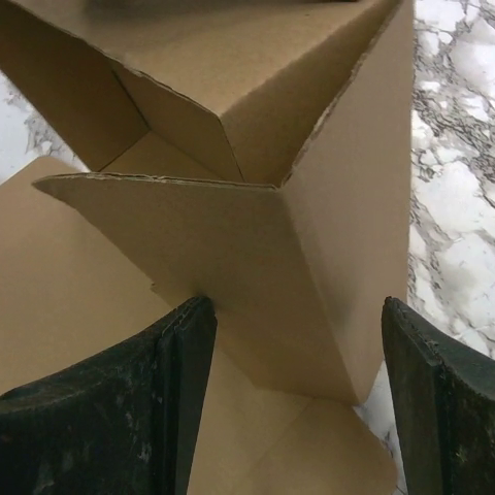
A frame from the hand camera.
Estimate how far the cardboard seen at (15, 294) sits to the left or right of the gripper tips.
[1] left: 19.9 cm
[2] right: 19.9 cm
1
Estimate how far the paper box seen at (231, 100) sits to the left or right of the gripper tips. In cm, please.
left: 1.1 cm
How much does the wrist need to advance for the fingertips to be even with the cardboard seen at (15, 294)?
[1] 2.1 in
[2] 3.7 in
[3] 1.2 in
2
